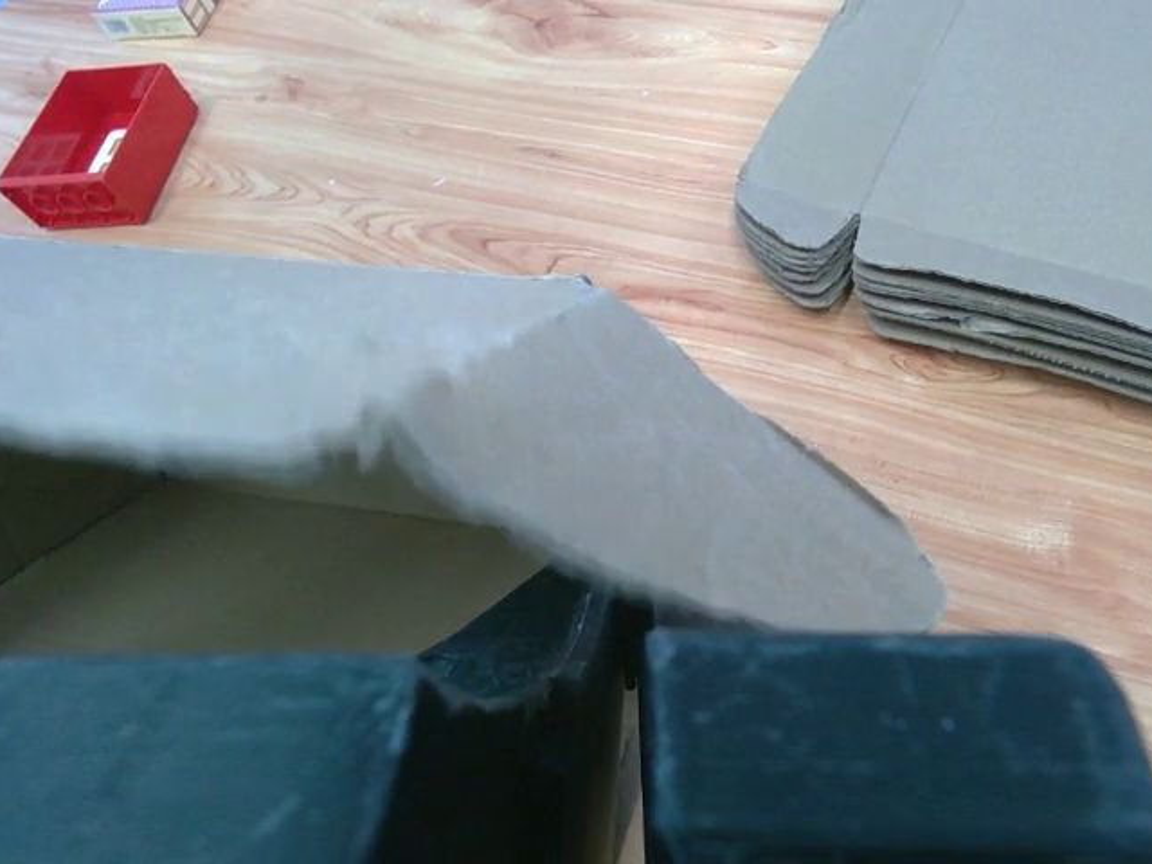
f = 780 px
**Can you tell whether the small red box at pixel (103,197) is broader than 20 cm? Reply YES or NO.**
NO.

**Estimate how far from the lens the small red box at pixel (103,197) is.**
Looks like 16.4 in.

